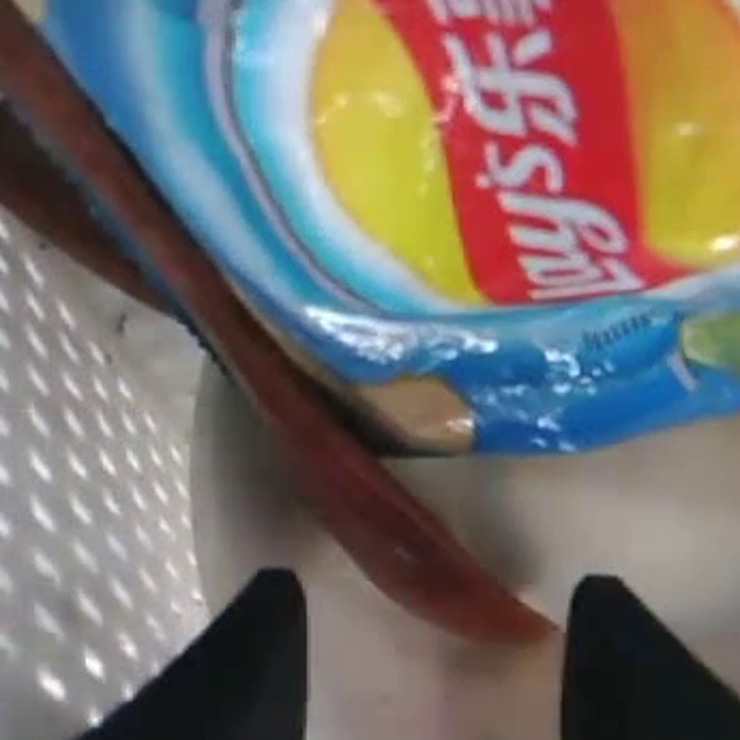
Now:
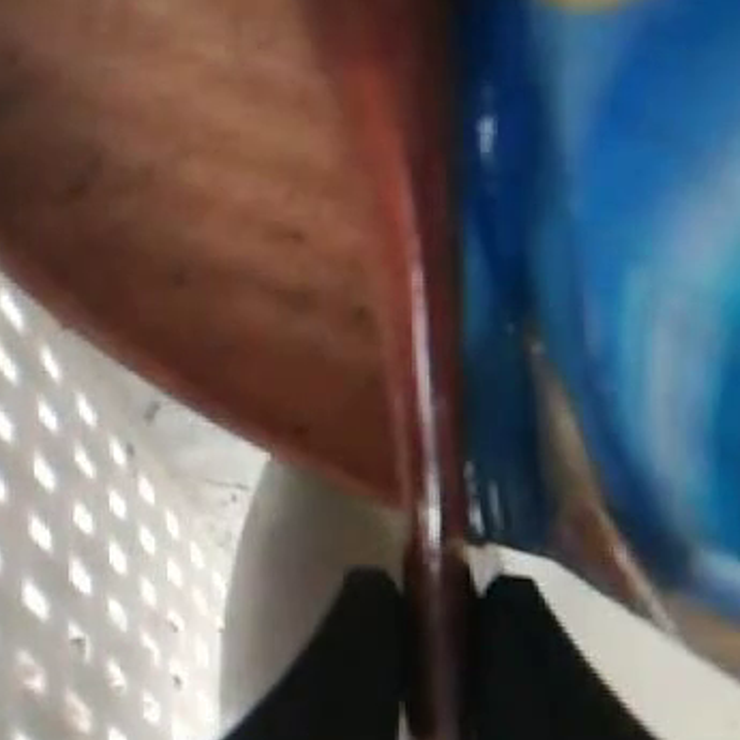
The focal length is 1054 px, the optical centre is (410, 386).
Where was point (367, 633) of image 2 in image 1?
on the gripper
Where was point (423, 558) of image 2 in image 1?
moved
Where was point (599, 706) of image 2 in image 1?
on the gripper
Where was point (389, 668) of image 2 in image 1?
on the gripper
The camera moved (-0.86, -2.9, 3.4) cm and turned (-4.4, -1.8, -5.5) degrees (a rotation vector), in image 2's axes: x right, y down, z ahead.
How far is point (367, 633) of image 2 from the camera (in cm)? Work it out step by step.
Same point in image 1: it moves with the camera, so can't triangulate
Depth ~ 9.8 cm
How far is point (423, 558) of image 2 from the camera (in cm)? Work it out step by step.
Same point in image 1: it moved, so can't triangulate
Depth ~ 11.5 cm
